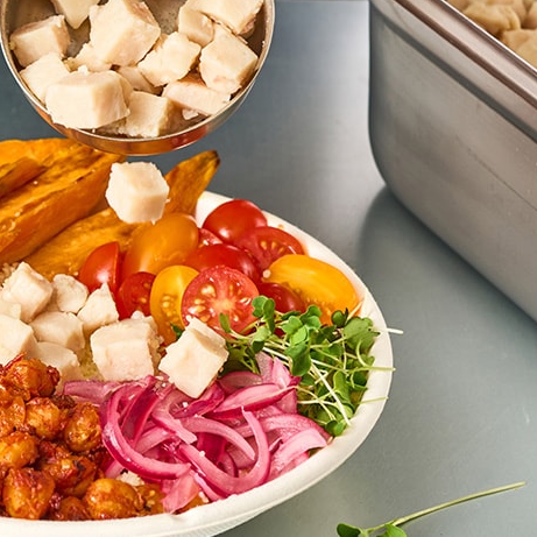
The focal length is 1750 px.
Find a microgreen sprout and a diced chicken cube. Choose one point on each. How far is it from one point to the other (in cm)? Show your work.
Microgreen sprout: pixel (401, 522), depth ≈ 51.2 cm
Diced chicken cube: pixel (86, 99), depth ≈ 49.0 cm
Gap in the image plane ≈ 15.2 cm
Depth gap = 51.2 - 49.0 = 2.2 cm
Total distance = √(gap in the image plane² + depth gap²) = √(15.2² + 2.2²) = 15.4 cm
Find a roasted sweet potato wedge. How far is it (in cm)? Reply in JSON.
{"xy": [20, 212], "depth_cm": 56.2}
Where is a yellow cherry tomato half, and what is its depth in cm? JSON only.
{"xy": [315, 283], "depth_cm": 54.5}
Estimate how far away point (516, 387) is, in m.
0.572
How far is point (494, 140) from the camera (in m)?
0.559
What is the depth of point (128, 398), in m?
0.495
